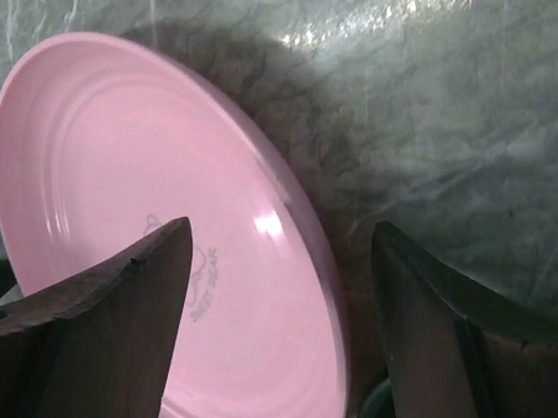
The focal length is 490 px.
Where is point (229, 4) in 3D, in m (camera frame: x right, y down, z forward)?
(-0.017, -0.068, 0.157)

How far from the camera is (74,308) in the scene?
0.08 meters

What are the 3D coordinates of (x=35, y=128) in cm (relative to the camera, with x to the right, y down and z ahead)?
(-11.2, -3.7, 22.4)

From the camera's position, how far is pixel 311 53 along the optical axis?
14.6 centimetres

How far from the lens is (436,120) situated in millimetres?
132

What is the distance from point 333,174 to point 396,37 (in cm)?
4.8

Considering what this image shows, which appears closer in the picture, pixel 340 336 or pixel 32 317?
pixel 32 317

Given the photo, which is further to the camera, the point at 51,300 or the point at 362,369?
the point at 362,369

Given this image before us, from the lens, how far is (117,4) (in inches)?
7.36

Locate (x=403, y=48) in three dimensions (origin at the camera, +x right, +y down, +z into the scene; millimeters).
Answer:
(34, -44, 129)

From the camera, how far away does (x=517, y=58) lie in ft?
0.38

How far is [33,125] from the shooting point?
8.78 inches

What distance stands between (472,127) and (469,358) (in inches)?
3.16

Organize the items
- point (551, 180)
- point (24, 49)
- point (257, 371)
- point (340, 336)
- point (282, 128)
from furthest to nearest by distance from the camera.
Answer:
point (24, 49), point (257, 371), point (282, 128), point (340, 336), point (551, 180)

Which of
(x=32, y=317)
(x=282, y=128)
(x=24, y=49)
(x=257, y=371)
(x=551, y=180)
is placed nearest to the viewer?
(x=32, y=317)

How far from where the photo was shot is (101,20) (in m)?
0.20

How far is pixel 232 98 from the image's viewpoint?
171mm

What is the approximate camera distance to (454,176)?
0.442ft

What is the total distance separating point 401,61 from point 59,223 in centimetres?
20.0

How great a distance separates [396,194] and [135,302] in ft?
0.27

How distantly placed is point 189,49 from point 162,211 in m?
0.07

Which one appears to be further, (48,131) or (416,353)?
(48,131)

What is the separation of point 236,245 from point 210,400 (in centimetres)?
9.1
